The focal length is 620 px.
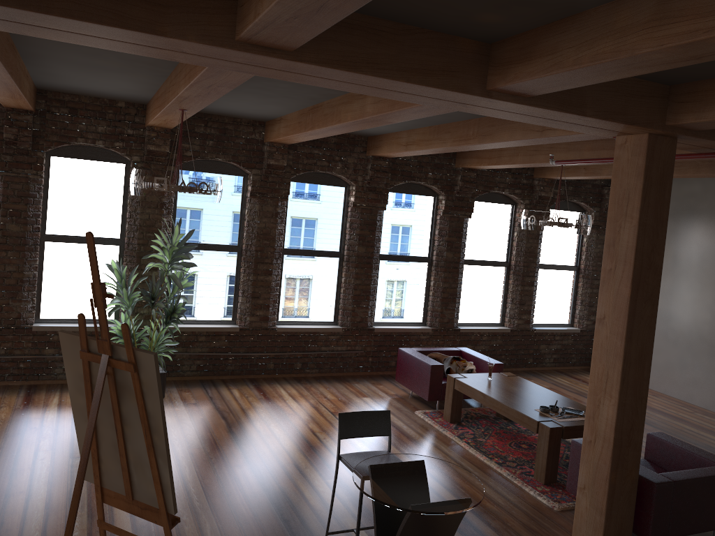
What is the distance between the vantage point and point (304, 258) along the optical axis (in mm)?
8605

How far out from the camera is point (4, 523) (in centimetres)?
425

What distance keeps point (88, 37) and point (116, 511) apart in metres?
3.39

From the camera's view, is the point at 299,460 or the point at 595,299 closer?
the point at 299,460

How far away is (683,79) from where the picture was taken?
13.0 feet

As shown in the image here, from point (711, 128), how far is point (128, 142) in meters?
6.05

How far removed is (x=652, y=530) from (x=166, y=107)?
5189 millimetres

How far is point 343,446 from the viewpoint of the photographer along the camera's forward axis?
618cm

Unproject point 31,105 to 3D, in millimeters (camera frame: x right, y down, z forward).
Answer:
(-3411, -1401, 6477)

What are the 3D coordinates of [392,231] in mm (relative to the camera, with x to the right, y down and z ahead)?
(511, -119, 9149)

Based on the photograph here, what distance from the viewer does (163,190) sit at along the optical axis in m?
5.25

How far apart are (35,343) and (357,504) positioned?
14.5 ft

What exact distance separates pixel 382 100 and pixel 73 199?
14.6ft

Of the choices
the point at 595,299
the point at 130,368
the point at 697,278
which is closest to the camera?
the point at 130,368

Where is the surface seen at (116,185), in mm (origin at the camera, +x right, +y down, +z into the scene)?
(-2954, -655, 7574)

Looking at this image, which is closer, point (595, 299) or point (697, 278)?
point (697, 278)

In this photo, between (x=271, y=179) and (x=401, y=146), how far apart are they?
5.75 feet

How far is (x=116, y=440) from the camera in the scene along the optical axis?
11.1 ft

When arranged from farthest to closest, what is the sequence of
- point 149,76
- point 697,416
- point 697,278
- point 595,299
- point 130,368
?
point 595,299 > point 697,278 > point 697,416 > point 149,76 > point 130,368

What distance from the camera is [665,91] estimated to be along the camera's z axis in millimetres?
4163

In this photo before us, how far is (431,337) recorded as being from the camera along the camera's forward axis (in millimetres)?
9341

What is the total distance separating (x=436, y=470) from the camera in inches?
140

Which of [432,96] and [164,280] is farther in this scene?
[164,280]
